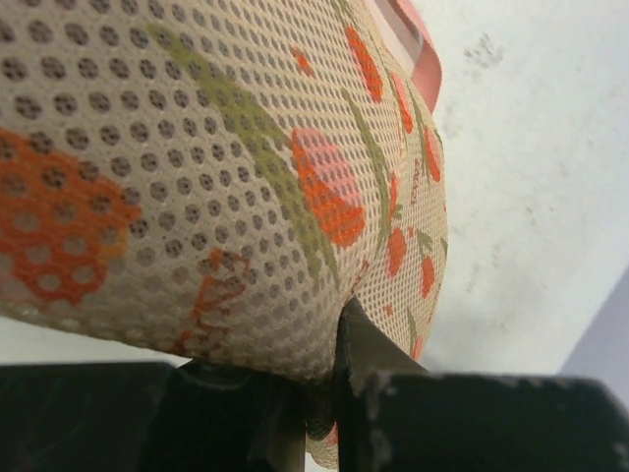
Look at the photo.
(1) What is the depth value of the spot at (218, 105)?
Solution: 0.066 metres
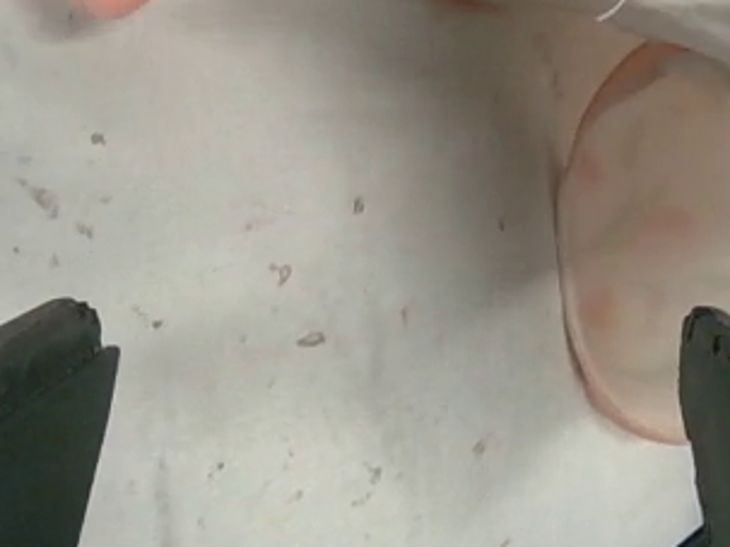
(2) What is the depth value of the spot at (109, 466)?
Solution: 0.268 metres
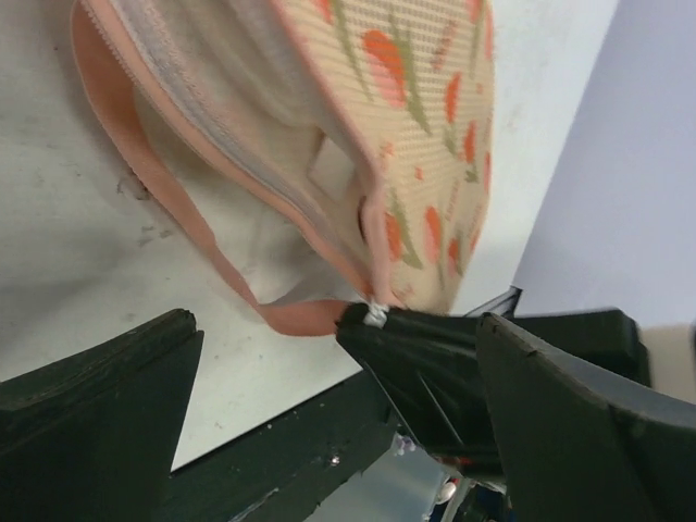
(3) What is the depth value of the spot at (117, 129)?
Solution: 0.147 metres
